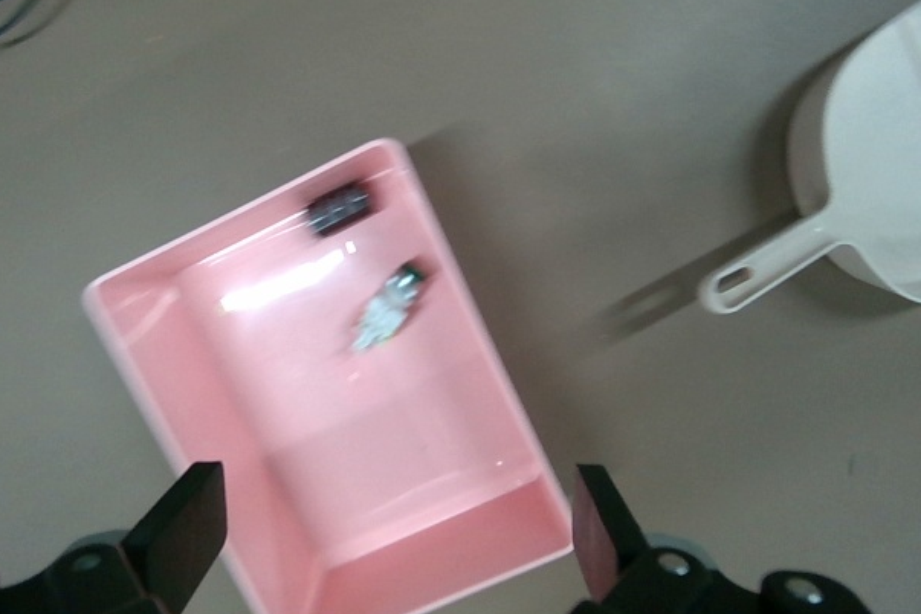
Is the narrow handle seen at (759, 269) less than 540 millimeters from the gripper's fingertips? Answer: Yes.
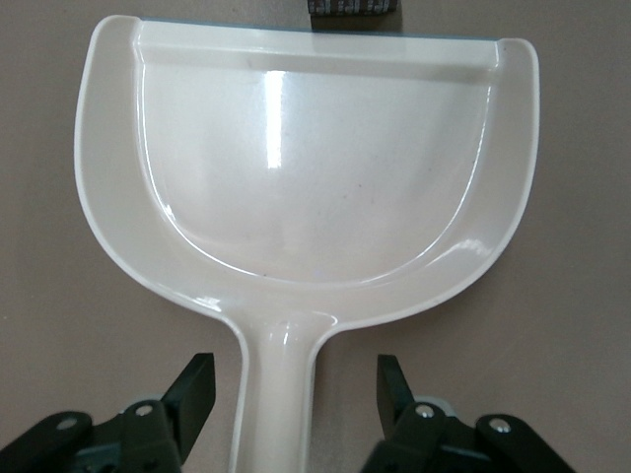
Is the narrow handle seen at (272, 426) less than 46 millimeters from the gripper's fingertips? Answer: Yes.
